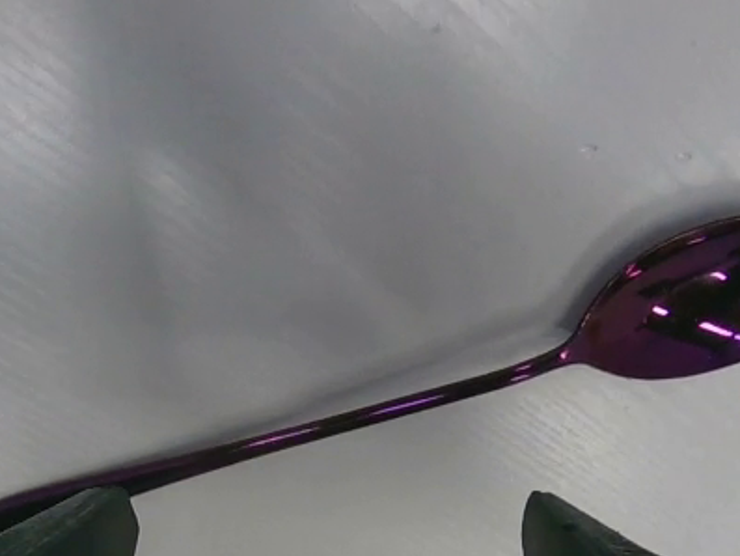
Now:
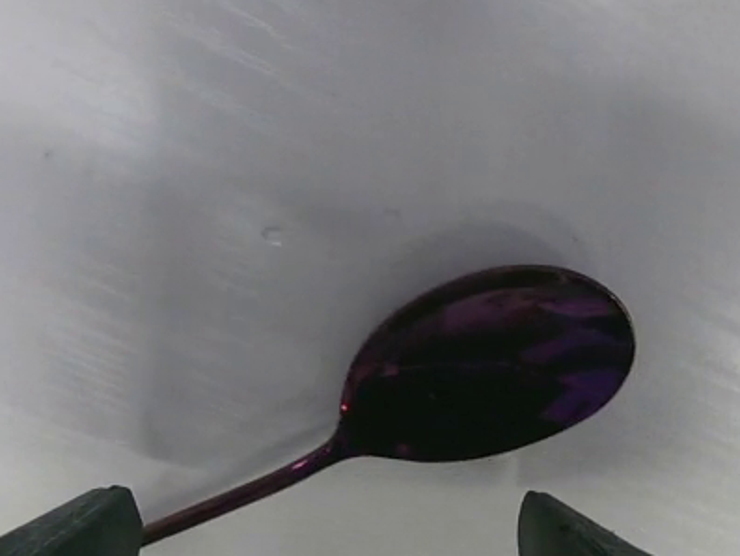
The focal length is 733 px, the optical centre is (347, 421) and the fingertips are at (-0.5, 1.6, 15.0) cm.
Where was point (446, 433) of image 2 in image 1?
[664, 352]
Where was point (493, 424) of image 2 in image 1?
[698, 350]
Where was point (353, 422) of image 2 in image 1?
[589, 333]
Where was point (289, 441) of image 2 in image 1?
[508, 348]
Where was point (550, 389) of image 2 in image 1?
out of view
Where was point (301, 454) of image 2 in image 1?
[526, 357]
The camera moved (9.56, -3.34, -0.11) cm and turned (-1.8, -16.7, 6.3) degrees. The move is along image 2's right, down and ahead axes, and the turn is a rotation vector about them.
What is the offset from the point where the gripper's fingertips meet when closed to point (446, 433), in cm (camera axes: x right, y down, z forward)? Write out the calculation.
In image 1: (664, 352)
Lens distortion: small
Without the rotation = (664, 352) rotated by (1.8, 16.7, -6.3) degrees = (952, 258)
Parallax in x = 952 - 446 = 506 px
Pixels from centre = 952 - 347 = 605 px
Depth = (focal length × move right - pixels from centre × move ahead) / parallax = (733 × 9.56 - 605 × (-0.11)) / 506 = (7007.48 - (-66.55)) / 506 = 7074.03 / 506 = 14.0 cm
Right of the camera = (x - centre x) × depth / focal length = (446 - 347) × 14.0 / 733 = 1.9 cm
Down from the camera = (y - centre y) × depth / focal length = (433 - 421) × 14.0 / 733 = 0.2 cm
From the fingertips = (right, down, depth) - fingertips = (1.9, 0.2, 14.0) - (-0.5, 1.6, 15.0) = (2.4, -1.4, -1.0) cm
Is that point where the fingertips would close? maybe
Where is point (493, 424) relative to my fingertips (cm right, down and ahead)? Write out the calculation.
In image 1: (698, 350)
Lens distortion: small
Without the rotation = (698, 350) rotated by (1.8, 16.7, -6.3) degrees = (1001, 248)
Parallax in x = 1001 - 493 = 508 px
Pixels from centre = 1001 - 347 = 654 px
Depth = (focal length × move right - pixels from centre × move ahead) / parallax = (733 × 9.56 - 654 × (-0.11)) / 508 = (7007.48 - (-71.94)) / 508 = 7079.42 / 508 = 13.9 cm
Right of the camera = (x - centre x) × depth / focal length = (493 - 347) × 13.9 / 733 = 2.8 cm
Down from the camera = (y - centre y) × depth / focal length = (424 - 421) × 13.9 / 733 = 0.1 cm
From the fingertips = (right, down, depth) - fingertips = (2.8, 0.1, 13.9) - (-0.5, 1.6, 15.0) = (3.3, -1.5, -1.1) cm
Is that point where the fingertips would close? maybe
